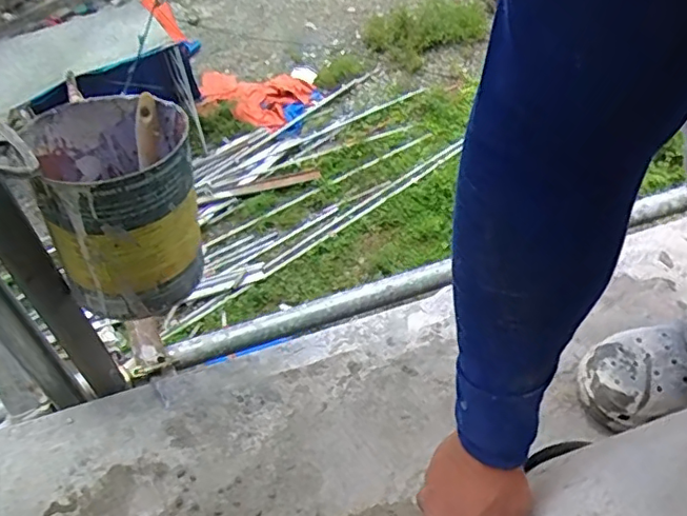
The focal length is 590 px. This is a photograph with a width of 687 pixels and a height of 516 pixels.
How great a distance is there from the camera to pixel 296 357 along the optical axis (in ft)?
2.845

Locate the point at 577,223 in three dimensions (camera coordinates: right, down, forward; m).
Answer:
(0.144, -0.021, 0.370)

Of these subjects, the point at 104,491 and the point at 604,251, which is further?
the point at 104,491

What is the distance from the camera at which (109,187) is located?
56.9 cm

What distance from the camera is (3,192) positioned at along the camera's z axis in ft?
1.949

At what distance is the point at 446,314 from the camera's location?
2.941ft

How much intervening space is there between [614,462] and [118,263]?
20.04 inches

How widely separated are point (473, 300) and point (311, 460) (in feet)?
1.388

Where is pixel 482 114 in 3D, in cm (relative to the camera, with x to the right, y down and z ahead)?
(8.1, -8.4, 35.1)

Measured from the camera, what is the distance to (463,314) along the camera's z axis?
17.49 inches

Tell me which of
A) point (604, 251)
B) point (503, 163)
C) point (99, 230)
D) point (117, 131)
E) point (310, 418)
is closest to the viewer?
point (503, 163)

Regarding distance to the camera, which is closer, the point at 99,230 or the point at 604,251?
the point at 604,251

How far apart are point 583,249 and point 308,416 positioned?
49.8 cm

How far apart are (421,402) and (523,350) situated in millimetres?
399

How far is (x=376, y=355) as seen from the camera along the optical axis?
84.2cm

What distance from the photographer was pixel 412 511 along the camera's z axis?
614mm

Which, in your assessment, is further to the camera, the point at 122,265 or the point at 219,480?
the point at 219,480

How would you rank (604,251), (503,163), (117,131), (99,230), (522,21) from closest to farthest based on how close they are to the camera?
(522,21) < (503,163) < (604,251) < (99,230) < (117,131)

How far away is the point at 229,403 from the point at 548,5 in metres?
0.662

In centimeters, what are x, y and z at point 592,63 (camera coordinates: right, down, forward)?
(12.0, -9.3, 28.9)

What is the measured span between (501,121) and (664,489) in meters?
0.275

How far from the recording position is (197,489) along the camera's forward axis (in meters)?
0.737

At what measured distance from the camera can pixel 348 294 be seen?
3.468ft
